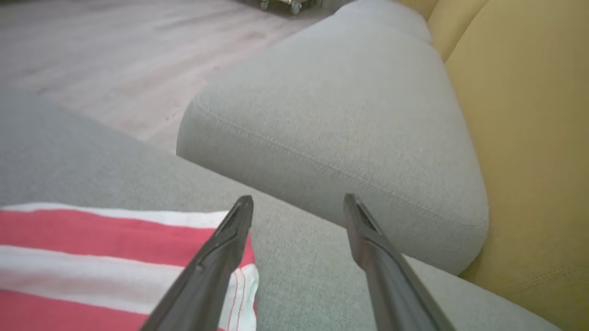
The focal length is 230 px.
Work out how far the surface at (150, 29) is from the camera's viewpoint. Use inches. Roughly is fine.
Roughly 51 inches from the viewpoint.

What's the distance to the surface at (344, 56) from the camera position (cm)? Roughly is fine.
Maybe 57 centimetres.

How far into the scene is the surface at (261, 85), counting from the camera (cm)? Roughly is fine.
Its depth is about 41 centimetres.

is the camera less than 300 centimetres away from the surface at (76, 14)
yes

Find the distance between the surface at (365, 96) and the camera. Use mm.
The surface at (365, 96) sits about 448 millimetres away.

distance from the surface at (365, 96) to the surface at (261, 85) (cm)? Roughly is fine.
They're about 20 centimetres apart.

